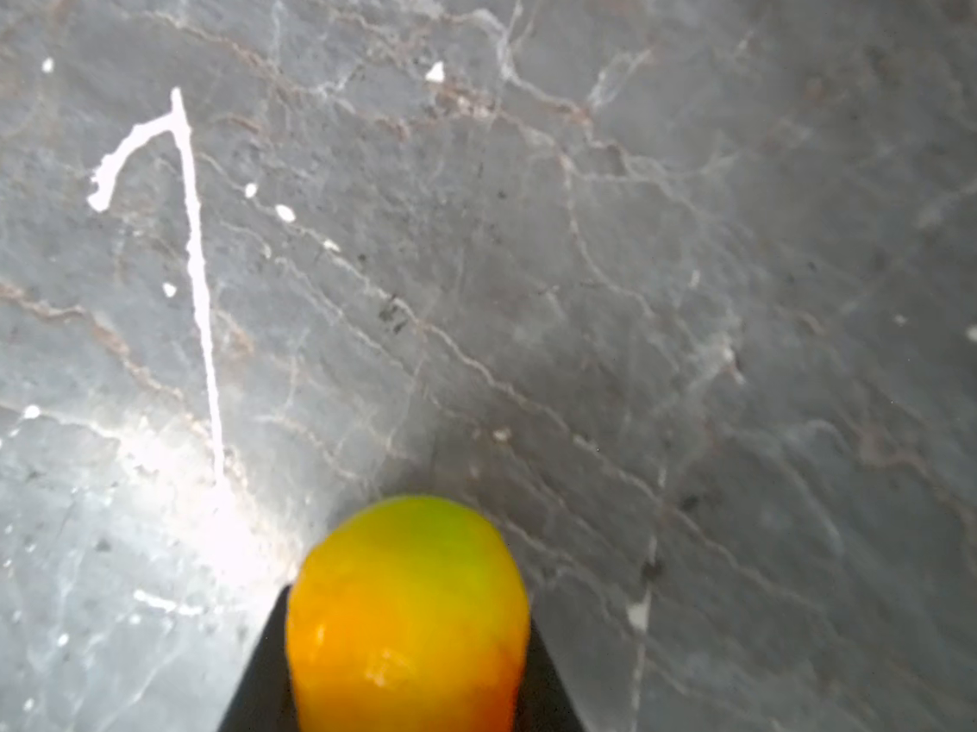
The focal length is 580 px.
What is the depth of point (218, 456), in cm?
10.1
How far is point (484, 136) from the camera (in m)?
0.093
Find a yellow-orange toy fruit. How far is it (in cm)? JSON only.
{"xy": [438, 729], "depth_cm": 6.5}
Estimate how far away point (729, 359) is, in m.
0.092
